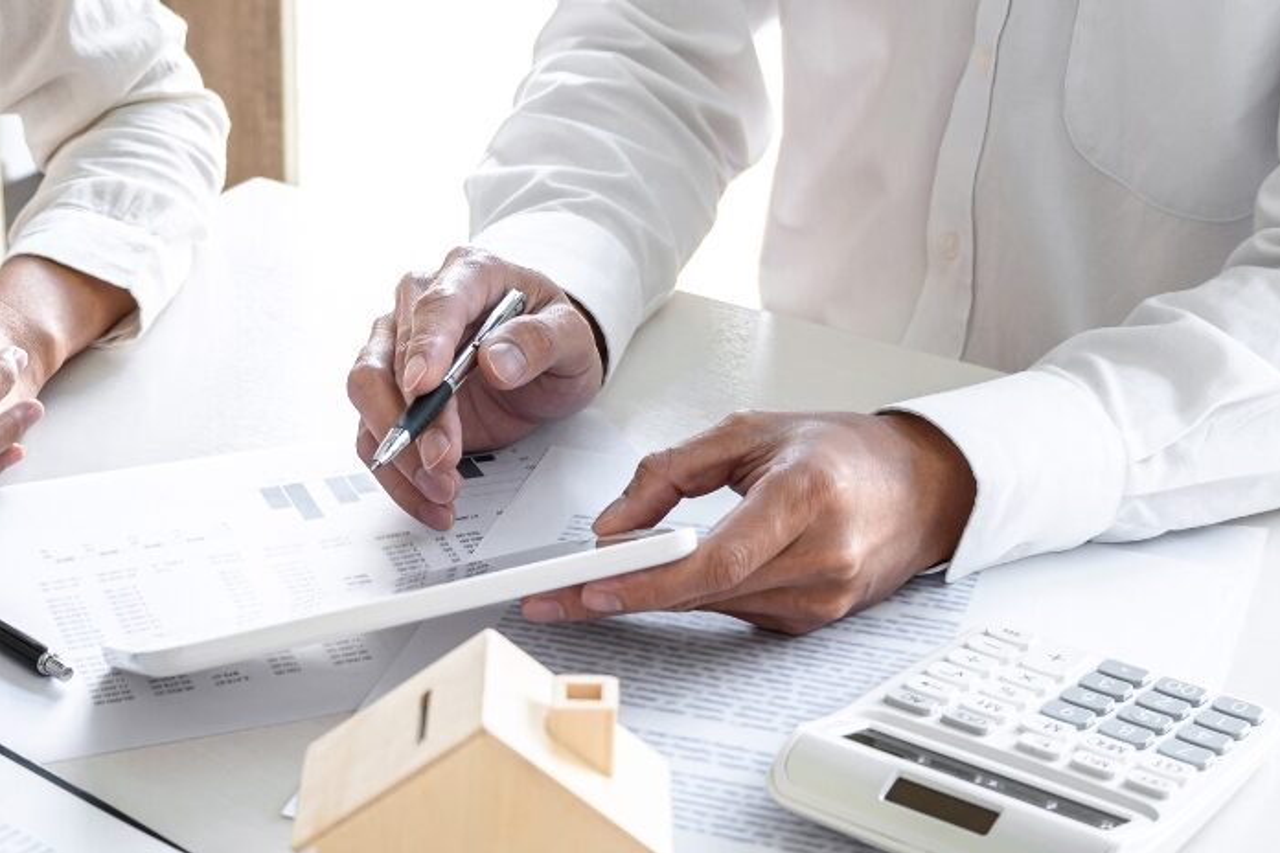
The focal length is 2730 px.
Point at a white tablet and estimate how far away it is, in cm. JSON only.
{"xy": [422, 602], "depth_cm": 100.3}
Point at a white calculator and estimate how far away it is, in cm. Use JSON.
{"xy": [1025, 767], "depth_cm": 97.5}
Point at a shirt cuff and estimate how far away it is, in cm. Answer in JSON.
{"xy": [1030, 464], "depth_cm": 114.1}
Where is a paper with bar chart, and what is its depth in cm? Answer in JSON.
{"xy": [186, 587], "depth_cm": 112.4}
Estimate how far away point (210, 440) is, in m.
1.26
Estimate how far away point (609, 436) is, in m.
1.26
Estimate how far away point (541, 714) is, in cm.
89.1
